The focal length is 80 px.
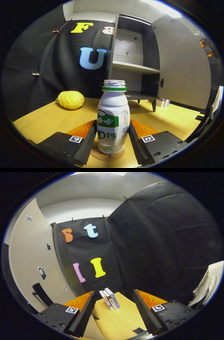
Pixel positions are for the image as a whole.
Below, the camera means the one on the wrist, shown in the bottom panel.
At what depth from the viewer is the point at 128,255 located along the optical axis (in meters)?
0.258

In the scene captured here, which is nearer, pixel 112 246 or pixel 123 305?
pixel 123 305

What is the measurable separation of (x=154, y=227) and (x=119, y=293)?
0.248 metres

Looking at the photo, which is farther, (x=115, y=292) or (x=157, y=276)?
(x=115, y=292)

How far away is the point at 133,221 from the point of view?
0.632 feet

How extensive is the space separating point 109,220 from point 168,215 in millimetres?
251

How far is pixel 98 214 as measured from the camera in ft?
1.036

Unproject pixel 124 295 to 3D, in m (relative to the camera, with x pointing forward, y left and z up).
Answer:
(0.319, -0.059, -0.217)

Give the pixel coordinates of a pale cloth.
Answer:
(208, 286)

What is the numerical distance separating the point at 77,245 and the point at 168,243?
0.278 metres

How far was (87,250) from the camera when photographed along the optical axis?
10.44 inches

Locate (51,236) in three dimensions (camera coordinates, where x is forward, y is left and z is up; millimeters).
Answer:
(89, 98, 37)

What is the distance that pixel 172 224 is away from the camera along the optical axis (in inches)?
4.15

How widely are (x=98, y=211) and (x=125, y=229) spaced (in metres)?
0.214

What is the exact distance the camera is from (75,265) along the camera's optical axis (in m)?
0.240

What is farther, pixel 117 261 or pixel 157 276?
pixel 117 261

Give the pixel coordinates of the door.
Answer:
[31,265]

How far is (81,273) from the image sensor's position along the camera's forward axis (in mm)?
246

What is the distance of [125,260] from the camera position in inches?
10.91
